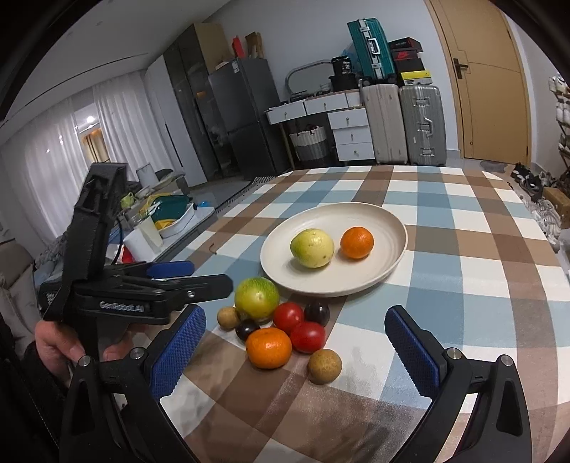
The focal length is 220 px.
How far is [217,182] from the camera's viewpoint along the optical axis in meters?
3.552

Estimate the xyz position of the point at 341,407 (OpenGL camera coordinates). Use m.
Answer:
(0.040, -0.140, -0.150)

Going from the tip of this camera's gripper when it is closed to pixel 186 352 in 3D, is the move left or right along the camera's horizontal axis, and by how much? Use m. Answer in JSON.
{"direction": "left", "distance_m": 0.054}

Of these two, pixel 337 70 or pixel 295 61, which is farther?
pixel 295 61

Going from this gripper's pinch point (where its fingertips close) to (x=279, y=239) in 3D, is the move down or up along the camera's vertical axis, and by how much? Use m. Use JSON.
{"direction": "up", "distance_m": 0.047}

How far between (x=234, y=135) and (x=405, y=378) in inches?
123.54

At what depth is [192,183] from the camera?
146.01 inches

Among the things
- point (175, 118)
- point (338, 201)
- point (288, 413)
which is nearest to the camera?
point (288, 413)

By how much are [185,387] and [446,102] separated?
3.231m

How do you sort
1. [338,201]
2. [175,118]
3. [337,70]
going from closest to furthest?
[338,201] < [337,70] < [175,118]

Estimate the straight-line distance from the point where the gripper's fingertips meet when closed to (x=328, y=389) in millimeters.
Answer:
106

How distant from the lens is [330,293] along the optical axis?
0.232 m

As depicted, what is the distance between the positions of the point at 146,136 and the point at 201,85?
4.502 ft

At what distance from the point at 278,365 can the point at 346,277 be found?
0.464ft

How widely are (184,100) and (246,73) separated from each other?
1.625 m

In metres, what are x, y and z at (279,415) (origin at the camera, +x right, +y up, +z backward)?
(-0.014, -0.154, -0.155)

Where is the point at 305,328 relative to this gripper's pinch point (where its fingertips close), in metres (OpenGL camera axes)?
(0.009, -0.043, -0.073)

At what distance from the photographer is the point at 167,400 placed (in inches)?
6.92

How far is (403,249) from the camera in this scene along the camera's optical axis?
0.822 feet

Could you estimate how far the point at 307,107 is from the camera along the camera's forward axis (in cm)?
208.1

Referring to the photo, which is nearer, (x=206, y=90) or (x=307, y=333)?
(x=307, y=333)

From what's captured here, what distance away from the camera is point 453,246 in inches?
10.37

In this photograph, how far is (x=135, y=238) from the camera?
67.7 centimetres

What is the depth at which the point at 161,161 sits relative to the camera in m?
3.271

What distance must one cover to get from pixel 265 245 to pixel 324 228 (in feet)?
0.356

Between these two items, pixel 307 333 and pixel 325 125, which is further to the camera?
pixel 325 125

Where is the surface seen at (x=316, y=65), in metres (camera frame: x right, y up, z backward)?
(0.275, 2.307, -2.078)
